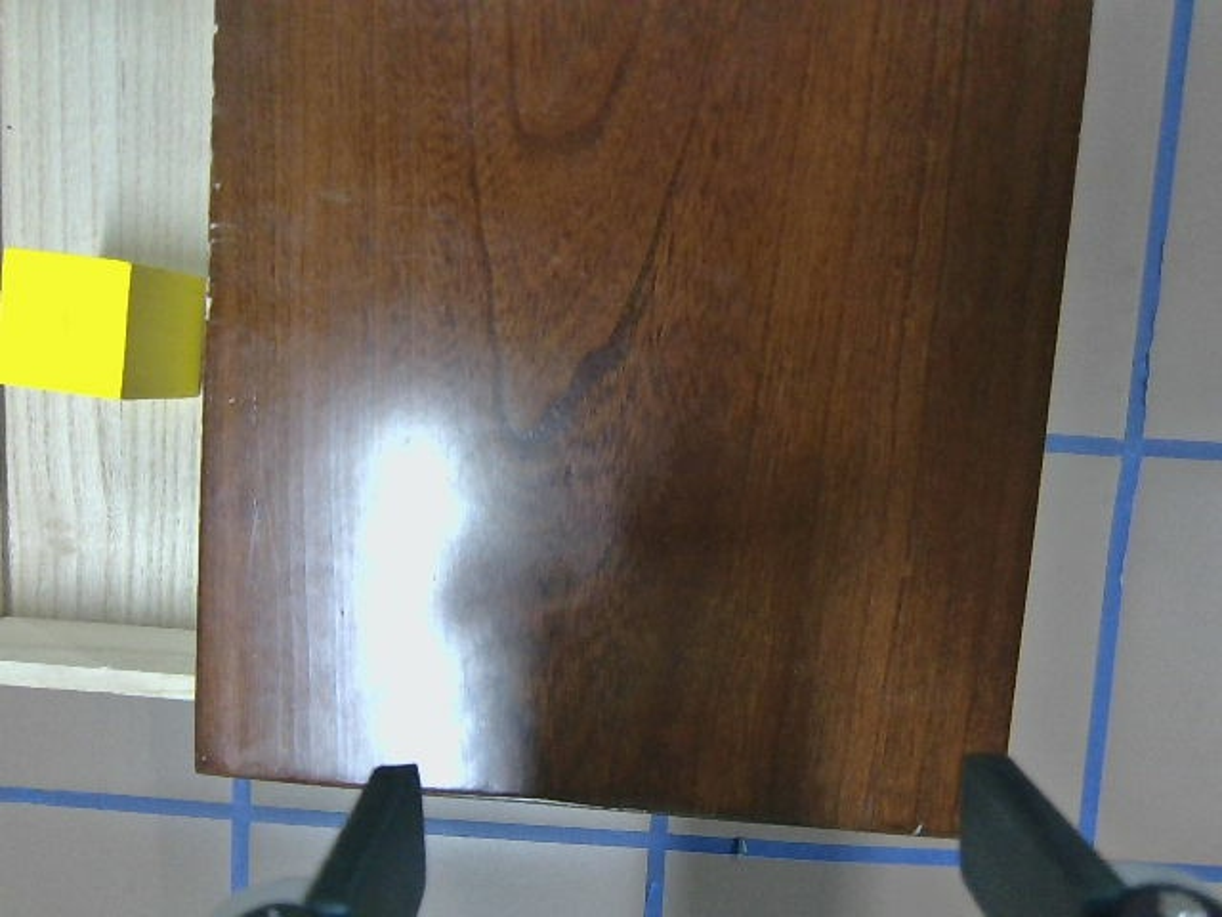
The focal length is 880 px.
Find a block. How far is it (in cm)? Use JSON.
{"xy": [90, 325], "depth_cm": 32.3}
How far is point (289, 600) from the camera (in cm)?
27.6
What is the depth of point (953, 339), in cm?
26.1
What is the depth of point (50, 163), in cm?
35.4
